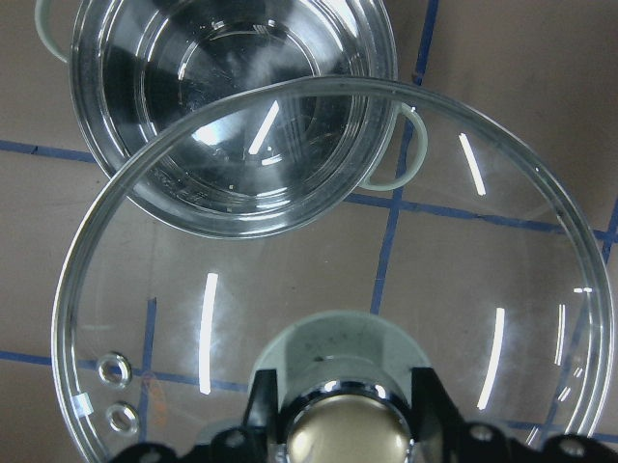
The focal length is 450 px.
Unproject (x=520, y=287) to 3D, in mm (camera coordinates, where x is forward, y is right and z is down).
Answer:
(493, 228, 66)

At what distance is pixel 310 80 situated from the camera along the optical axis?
18.8 centimetres

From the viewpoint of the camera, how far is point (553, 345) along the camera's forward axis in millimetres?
507

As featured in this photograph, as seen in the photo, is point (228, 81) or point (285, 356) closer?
point (285, 356)

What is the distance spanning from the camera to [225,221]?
0.360 m

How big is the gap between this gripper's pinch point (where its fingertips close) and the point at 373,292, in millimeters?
339

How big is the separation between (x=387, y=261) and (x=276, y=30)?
0.258 metres

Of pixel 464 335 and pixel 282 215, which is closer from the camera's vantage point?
pixel 282 215

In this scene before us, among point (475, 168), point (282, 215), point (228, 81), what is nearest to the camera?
point (282, 215)

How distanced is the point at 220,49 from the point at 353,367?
1.169 feet

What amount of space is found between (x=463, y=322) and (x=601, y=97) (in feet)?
0.900

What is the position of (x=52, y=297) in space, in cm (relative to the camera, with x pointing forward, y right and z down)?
(49.8, -29.3, 7.7)

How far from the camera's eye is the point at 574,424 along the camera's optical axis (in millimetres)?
200

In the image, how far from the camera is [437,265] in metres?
0.488

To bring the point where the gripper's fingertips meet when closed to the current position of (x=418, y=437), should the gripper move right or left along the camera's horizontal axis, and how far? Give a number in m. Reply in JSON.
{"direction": "right", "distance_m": 0.023}

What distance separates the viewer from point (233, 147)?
384mm

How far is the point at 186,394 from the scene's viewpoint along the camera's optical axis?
0.506 metres

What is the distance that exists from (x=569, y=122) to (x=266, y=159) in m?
0.316

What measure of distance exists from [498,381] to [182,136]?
1.556ft

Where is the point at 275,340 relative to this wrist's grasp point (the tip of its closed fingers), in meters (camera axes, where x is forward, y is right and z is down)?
(0.003, -0.025, -0.019)

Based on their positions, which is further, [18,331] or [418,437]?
[18,331]

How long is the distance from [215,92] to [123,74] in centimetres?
8.5

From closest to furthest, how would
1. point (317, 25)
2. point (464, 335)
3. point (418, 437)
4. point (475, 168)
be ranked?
1. point (418, 437)
2. point (317, 25)
3. point (475, 168)
4. point (464, 335)

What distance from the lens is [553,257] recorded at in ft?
1.595

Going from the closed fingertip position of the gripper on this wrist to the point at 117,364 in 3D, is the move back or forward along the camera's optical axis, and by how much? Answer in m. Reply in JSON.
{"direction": "forward", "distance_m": 0.040}

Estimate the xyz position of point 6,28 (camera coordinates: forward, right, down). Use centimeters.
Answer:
(44.3, -31.0, -20.1)

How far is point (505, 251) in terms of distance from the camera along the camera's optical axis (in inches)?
19.09
